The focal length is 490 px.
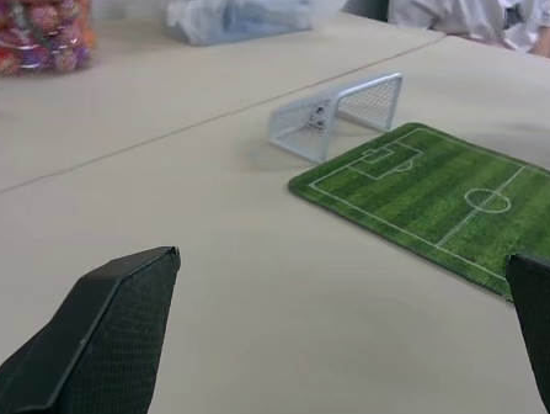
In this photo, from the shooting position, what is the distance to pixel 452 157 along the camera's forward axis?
0.400 meters

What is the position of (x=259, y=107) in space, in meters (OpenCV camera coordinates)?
(-0.014, -0.094, 0.471)

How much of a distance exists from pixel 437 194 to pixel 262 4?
1.460 ft

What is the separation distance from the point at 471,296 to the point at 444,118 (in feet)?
0.877

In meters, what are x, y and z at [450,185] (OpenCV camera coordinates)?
(0.133, -0.016, 0.358)

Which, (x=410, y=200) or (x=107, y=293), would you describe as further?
(x=410, y=200)

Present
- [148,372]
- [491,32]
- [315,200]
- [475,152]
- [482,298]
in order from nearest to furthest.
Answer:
1. [148,372]
2. [482,298]
3. [315,200]
4. [475,152]
5. [491,32]

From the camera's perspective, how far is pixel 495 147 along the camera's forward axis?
42.5 centimetres

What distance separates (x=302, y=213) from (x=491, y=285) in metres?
0.124

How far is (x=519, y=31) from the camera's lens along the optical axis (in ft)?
3.598

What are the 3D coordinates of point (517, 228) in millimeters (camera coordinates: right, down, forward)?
(161, 14, 310)

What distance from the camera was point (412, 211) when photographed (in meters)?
0.323

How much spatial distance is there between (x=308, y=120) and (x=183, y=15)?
30.1cm

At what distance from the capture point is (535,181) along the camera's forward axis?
37.1 centimetres

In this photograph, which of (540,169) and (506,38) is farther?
(506,38)

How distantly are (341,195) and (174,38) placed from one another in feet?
1.471

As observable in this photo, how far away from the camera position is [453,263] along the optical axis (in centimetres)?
27.7

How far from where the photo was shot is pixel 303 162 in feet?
1.246

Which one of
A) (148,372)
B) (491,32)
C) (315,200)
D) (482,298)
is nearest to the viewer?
(148,372)

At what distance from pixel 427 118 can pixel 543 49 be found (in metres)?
0.907

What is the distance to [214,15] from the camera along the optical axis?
0.640m

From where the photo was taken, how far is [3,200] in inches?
12.24

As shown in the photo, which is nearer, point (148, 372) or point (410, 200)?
point (148, 372)
